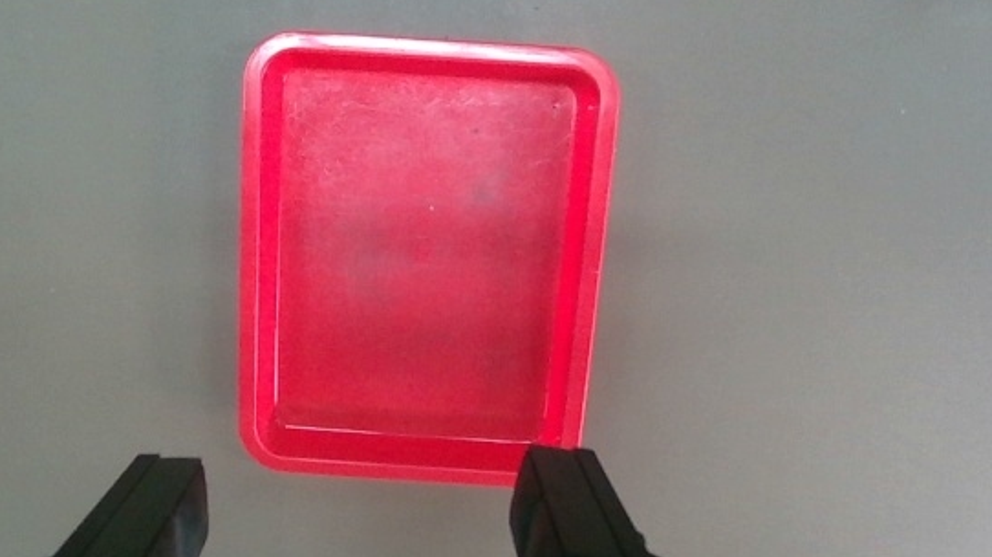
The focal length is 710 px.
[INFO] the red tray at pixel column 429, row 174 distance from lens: 54 cm
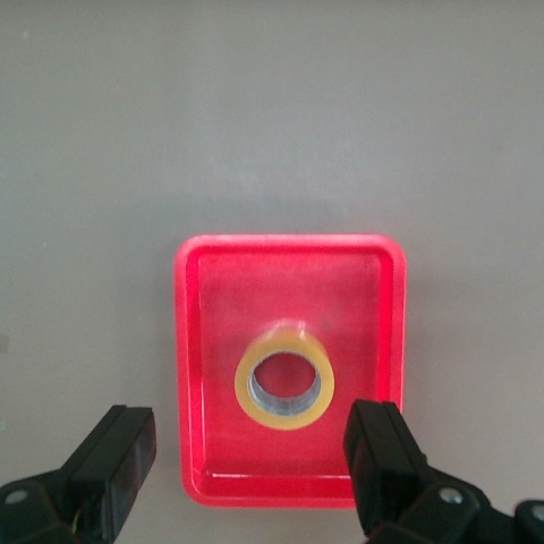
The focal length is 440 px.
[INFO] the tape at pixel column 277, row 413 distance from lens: 51 cm
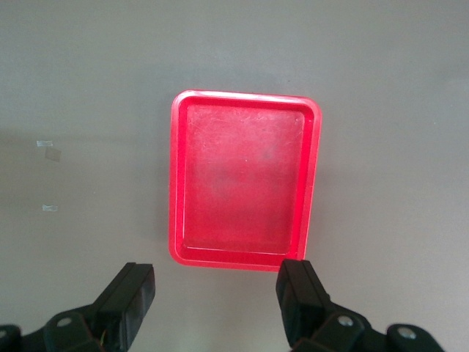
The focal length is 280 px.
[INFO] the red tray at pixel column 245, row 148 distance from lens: 54 cm
